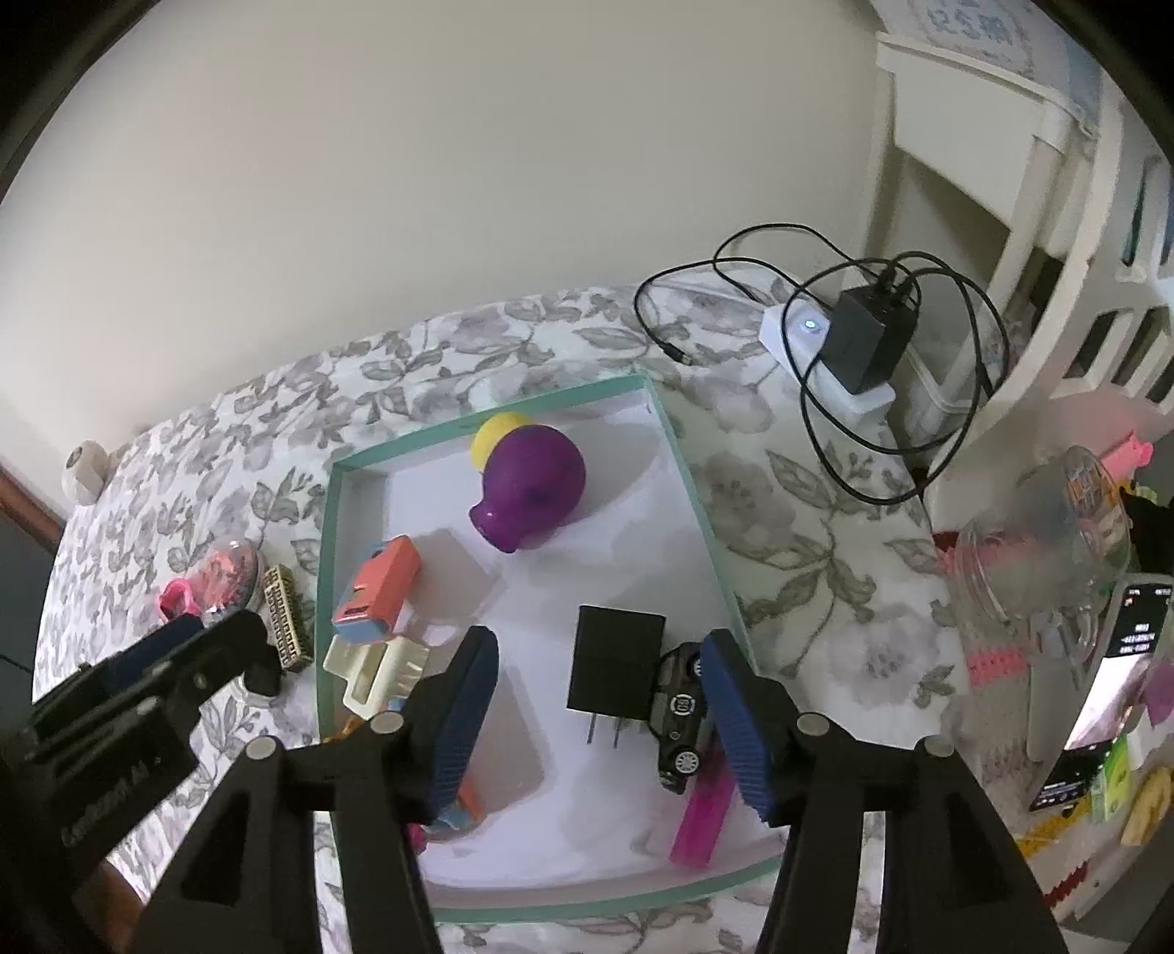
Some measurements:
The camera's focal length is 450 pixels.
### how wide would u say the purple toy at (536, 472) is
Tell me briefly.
roughly 7.0 centimetres

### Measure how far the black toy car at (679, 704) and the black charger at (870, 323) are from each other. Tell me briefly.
Somewhere around 23.2 centimetres.

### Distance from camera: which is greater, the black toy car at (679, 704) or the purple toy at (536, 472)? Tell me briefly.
Probably the purple toy.

